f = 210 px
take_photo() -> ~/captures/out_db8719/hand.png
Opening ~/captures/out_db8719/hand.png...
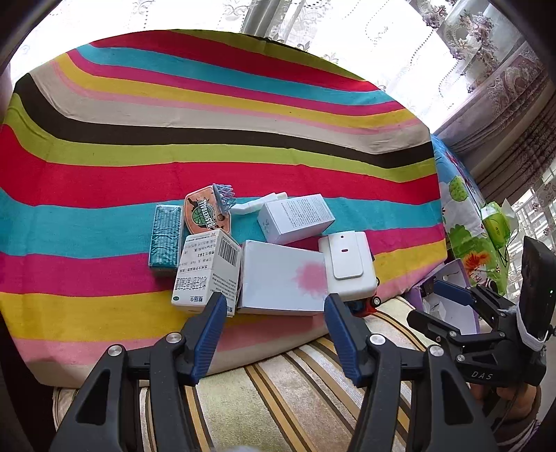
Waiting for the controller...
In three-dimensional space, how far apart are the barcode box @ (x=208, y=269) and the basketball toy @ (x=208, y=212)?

8.7 centimeters

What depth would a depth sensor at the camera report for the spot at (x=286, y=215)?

23.4 centimeters

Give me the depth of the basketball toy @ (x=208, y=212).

22.5 centimeters

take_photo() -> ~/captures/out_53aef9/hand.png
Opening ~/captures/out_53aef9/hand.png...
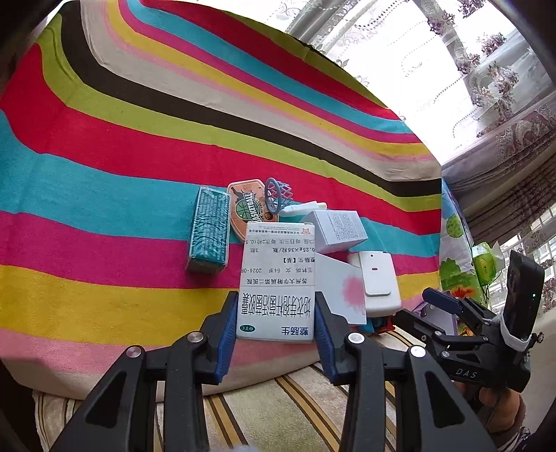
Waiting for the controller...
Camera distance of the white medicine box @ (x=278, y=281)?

10.7 centimeters

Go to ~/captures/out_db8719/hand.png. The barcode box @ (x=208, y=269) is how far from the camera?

16.0 centimeters

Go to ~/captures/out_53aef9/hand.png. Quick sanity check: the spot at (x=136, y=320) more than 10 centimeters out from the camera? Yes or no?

yes

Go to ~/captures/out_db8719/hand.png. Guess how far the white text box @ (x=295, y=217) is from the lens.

23.7 centimeters

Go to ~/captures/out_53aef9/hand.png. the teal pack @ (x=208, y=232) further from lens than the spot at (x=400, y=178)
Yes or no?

no

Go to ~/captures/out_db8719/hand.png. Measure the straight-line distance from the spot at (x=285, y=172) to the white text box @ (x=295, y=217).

11.7 centimeters

